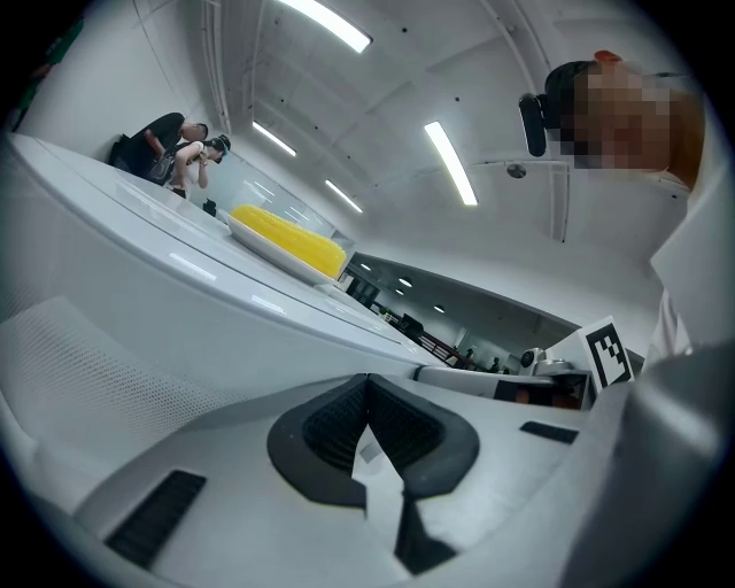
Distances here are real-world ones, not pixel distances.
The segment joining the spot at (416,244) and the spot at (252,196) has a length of 14.9 feet.
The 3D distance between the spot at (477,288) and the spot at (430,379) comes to 11.0 feet.
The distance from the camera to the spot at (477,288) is 9.4 feet.
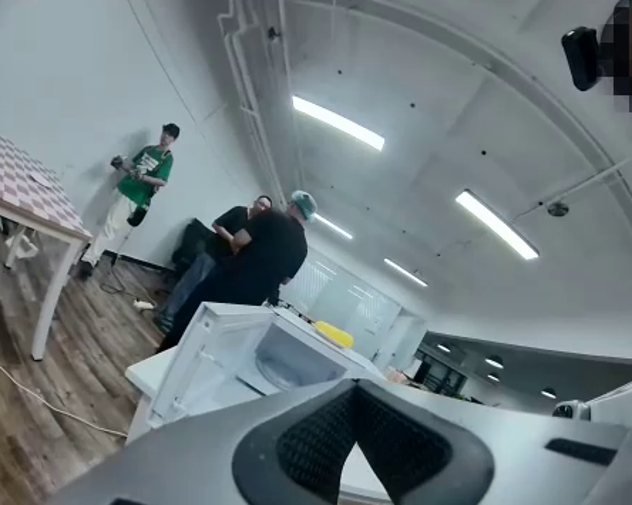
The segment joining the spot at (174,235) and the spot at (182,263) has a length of 2.3 feet.
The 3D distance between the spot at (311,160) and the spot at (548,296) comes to 18.0 feet.
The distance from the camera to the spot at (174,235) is 11.7 feet.
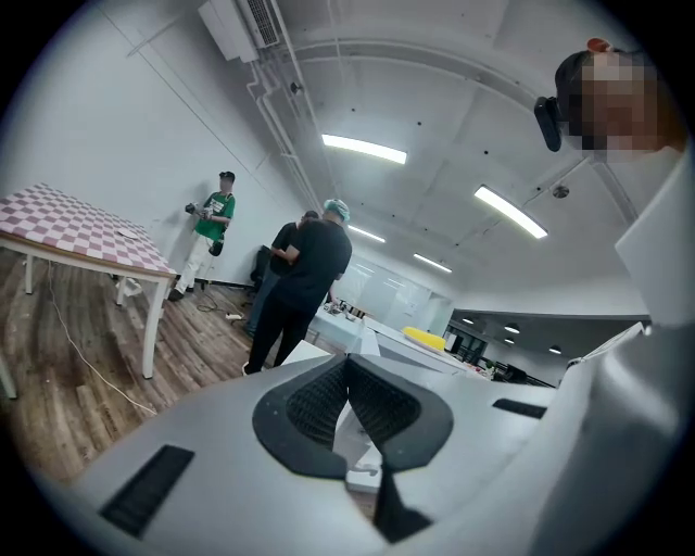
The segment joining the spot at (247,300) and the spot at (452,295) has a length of 19.8 feet.
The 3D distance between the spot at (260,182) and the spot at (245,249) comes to 4.6 feet.
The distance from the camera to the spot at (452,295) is 16.7 feet.
